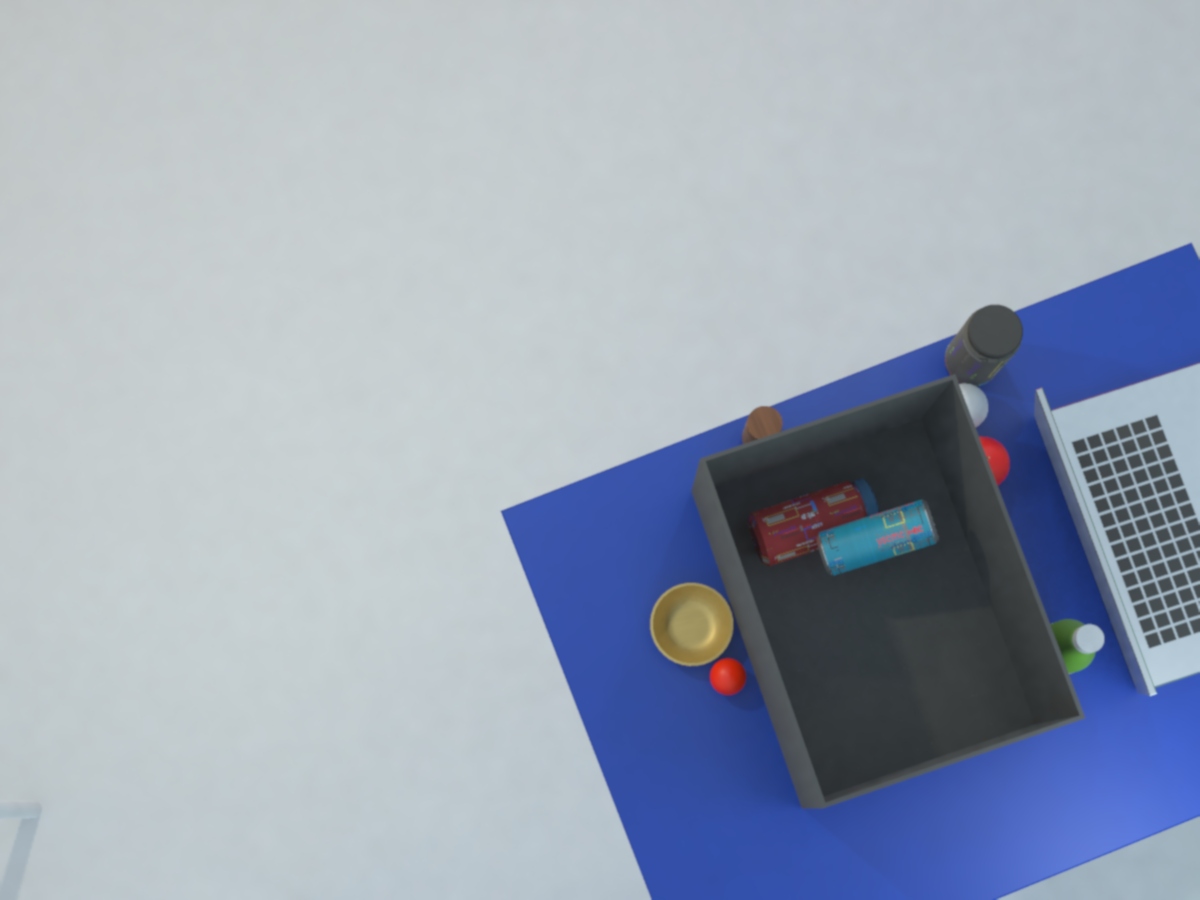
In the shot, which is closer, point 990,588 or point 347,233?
point 990,588

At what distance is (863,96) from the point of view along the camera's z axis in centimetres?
332.0

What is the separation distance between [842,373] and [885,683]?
105.1 cm

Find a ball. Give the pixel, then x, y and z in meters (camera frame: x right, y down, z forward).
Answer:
(728,676), at (0.151, 0.265, 2.226)

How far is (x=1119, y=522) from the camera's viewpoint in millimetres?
2288

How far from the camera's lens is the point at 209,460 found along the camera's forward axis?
3.205m

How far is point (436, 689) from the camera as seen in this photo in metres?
3.133

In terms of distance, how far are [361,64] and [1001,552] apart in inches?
65.91

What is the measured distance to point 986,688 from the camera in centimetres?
226.2

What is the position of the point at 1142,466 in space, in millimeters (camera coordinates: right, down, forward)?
(657, 20, 2302)

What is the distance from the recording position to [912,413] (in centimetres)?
225.9

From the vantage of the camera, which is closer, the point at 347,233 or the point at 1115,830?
the point at 1115,830

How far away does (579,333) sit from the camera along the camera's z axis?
3.244 meters

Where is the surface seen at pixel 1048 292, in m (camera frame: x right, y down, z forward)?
(0.768, -0.270, 3.254)

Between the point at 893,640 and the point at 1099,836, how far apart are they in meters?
0.329

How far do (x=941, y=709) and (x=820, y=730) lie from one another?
0.480ft

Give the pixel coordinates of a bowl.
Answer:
[691, 624]

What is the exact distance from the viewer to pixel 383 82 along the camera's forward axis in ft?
10.920

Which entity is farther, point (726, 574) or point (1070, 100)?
point (1070, 100)
